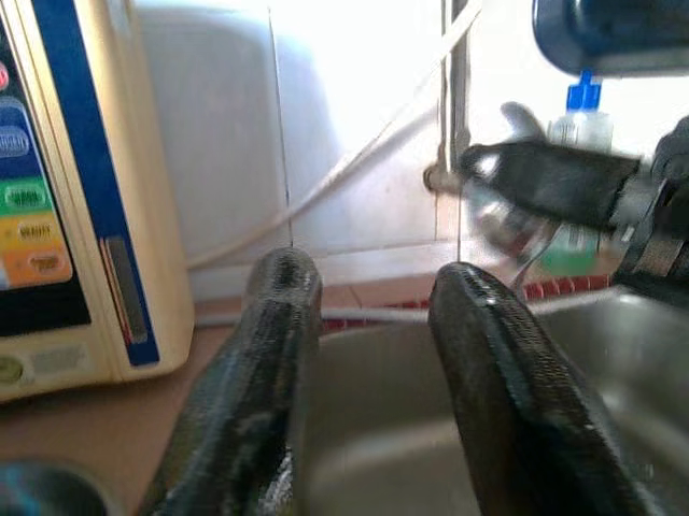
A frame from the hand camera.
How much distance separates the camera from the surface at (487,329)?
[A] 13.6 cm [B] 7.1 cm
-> B
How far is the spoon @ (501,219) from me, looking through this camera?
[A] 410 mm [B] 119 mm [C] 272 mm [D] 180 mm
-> D
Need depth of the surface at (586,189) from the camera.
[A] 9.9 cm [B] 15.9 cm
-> B
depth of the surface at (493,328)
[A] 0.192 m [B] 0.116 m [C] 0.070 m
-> C
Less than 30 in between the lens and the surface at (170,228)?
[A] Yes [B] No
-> A
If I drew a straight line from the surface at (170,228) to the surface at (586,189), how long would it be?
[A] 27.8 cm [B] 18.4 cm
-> A
